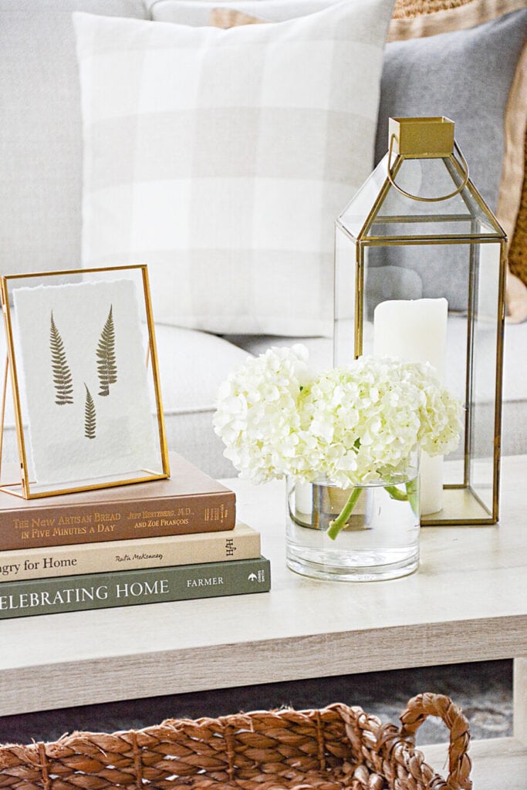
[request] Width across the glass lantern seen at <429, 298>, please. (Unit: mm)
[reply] 153
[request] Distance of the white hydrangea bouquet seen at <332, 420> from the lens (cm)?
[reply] 115.1
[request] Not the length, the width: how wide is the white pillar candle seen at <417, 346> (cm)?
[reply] 6.1
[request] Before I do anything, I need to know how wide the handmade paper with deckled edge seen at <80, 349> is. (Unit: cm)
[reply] 10.2
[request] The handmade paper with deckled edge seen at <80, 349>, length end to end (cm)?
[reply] 16.2
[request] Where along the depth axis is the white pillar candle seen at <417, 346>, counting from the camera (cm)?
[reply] 132.4
